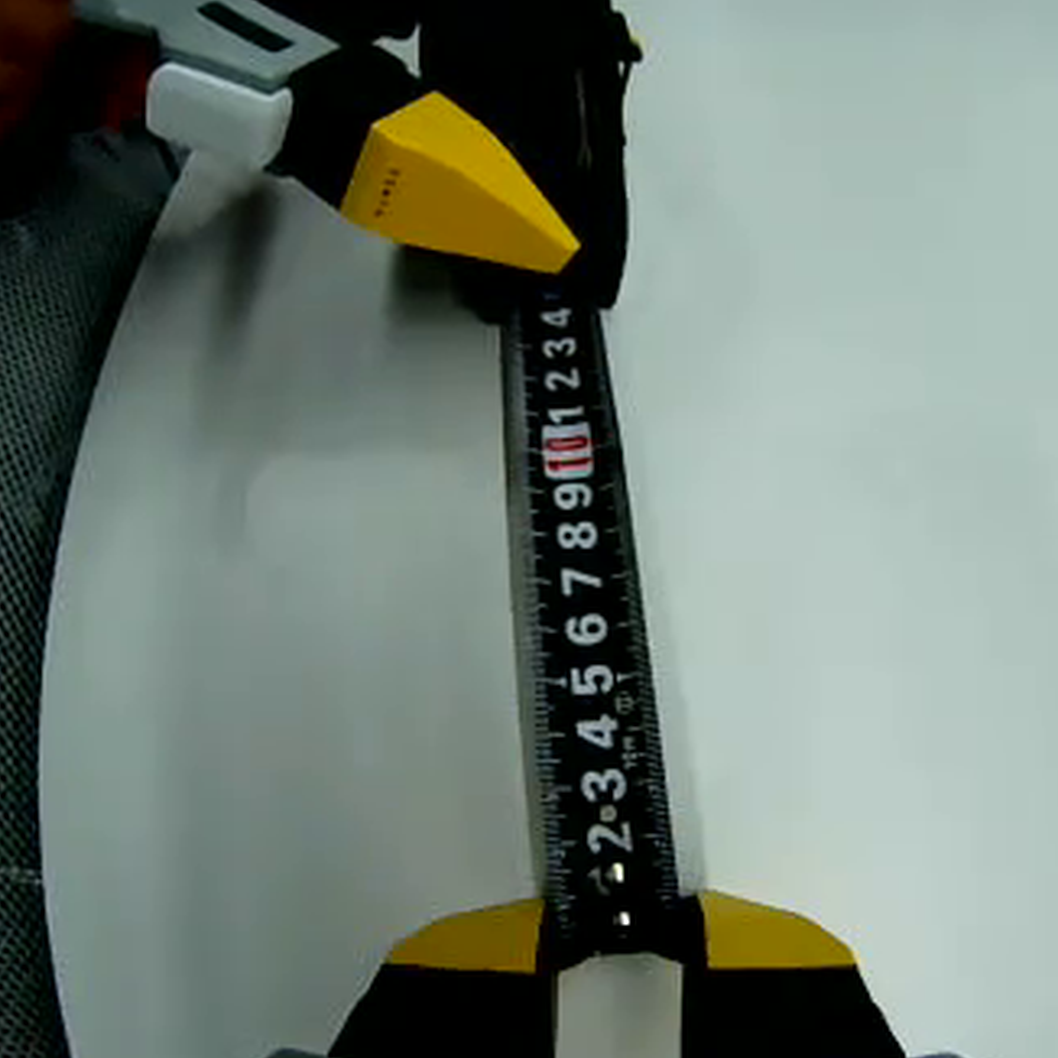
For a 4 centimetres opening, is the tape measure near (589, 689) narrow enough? Yep
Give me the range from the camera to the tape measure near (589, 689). 11.7 centimetres
